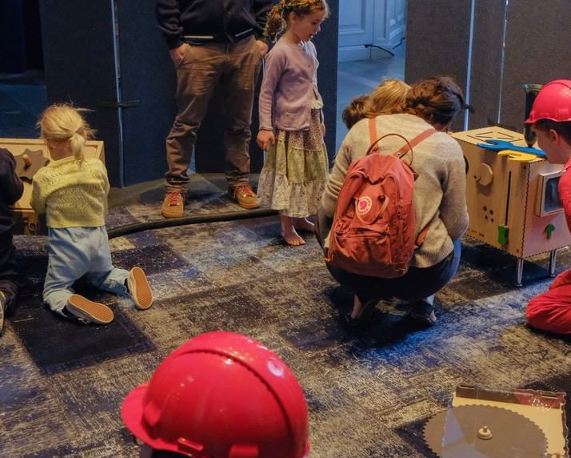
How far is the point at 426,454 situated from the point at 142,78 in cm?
287

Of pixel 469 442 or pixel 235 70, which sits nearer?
pixel 469 442

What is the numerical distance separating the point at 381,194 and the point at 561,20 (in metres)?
2.01

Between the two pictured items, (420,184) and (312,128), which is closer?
(420,184)

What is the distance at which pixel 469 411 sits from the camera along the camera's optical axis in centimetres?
204

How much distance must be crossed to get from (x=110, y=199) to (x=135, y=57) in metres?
0.75

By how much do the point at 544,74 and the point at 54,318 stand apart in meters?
2.62

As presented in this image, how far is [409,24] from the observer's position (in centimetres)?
494

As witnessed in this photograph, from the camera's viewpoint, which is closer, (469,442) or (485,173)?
(469,442)

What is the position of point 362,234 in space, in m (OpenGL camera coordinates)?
(0.24, -0.02, -2.94)

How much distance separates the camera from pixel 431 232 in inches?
121

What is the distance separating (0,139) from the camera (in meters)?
3.92

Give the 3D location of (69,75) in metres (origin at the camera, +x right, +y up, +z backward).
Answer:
(-1.11, 0.79, -4.74)

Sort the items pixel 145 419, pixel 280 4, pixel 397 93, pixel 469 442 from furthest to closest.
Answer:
pixel 280 4
pixel 397 93
pixel 469 442
pixel 145 419

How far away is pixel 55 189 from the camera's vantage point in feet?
10.8

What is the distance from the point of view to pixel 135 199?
4708 mm

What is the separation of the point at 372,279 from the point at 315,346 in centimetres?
30

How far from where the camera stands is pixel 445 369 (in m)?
3.05

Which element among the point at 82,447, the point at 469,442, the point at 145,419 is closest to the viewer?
the point at 145,419

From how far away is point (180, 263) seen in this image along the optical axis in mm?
3887

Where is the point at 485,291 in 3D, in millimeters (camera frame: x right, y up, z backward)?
(783, -242, -3644)

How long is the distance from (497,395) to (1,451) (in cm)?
137

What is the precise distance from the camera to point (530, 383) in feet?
9.72
